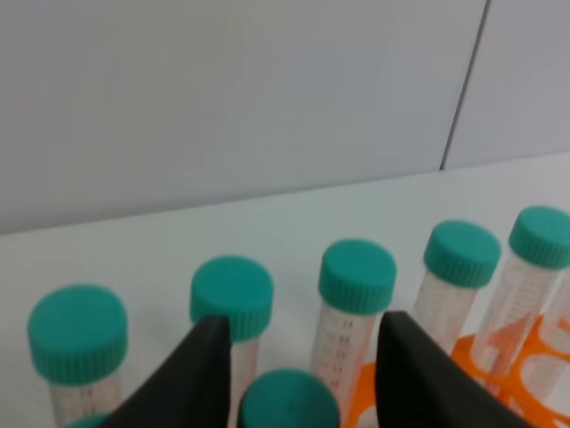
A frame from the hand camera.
Q: Is the distance from the camera to the surface at (437,421) greater than the distance to the surface at (390,224)?
Options: No | Yes
A: No
Q: Say how far the test tube @ (289,401) is from the surface at (23,225).
Options: 27.3 centimetres | 14.2 centimetres | 101.6 centimetres | 52.7 centimetres
A: 27.3 centimetres
Q: Nearer to camera: the test tube @ (289,401), or the surface at (236,151)?
Options: the test tube @ (289,401) | the surface at (236,151)
A: the test tube @ (289,401)
